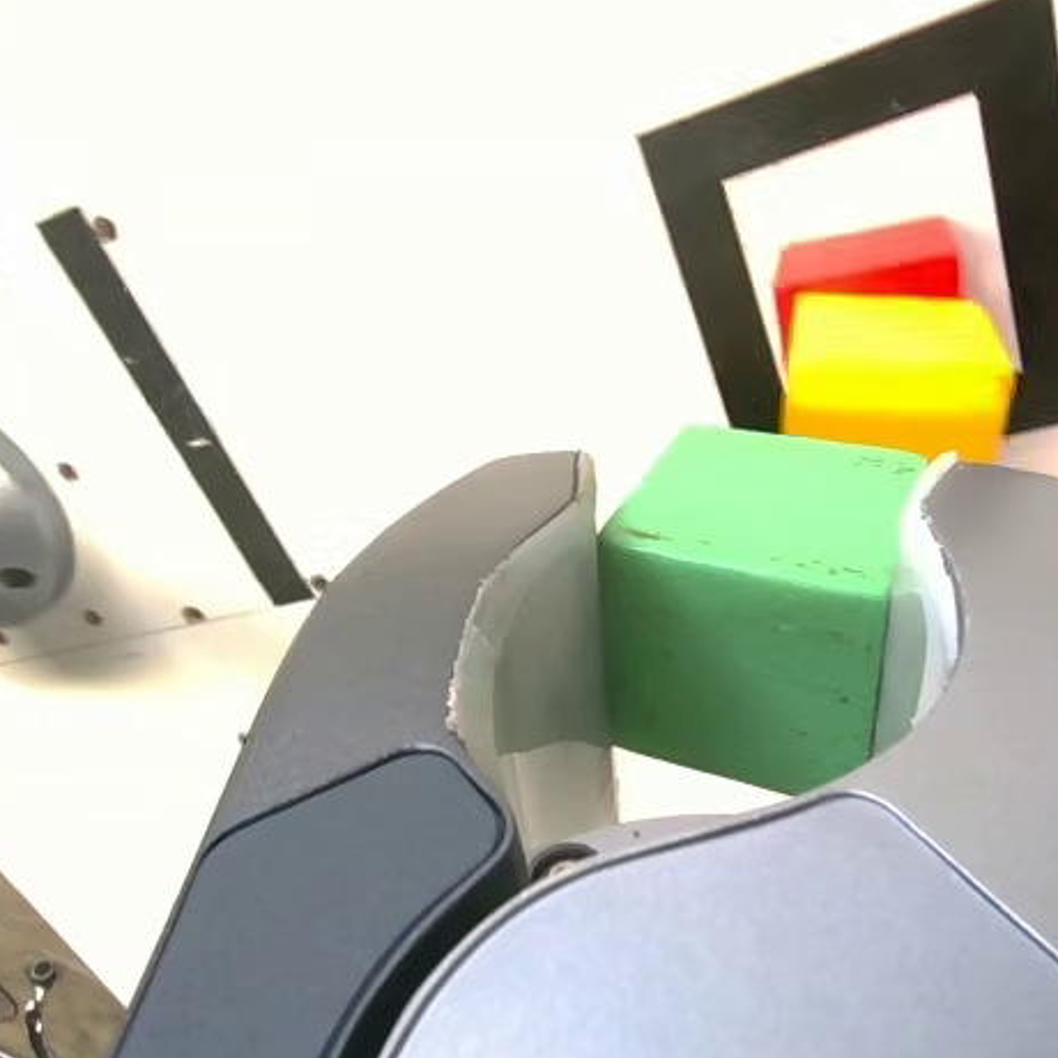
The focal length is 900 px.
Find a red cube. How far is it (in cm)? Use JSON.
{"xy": [905, 258], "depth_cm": 19.5}
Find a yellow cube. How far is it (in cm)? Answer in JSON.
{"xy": [914, 373], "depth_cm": 16.3}
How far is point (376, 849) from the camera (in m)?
0.066
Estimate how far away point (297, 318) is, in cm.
27.8
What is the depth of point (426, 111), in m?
0.238
